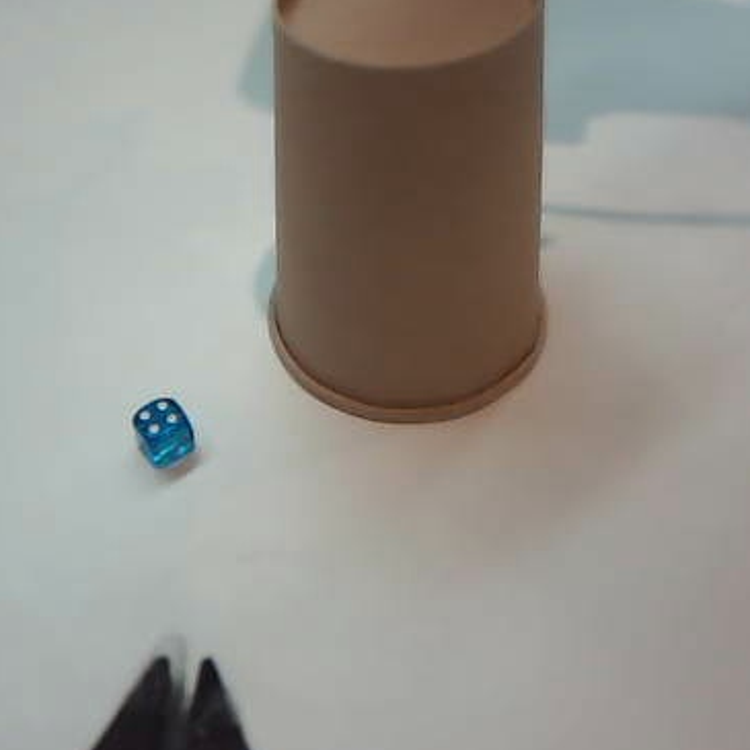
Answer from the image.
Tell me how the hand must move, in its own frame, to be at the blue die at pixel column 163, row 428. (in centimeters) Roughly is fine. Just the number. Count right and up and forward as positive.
[-2, -5, 12]
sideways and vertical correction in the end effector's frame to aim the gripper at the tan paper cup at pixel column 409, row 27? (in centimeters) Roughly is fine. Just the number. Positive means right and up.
[3, 4]
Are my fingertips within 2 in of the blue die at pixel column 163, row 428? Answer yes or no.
no
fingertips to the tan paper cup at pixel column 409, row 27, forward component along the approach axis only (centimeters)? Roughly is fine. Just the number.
12
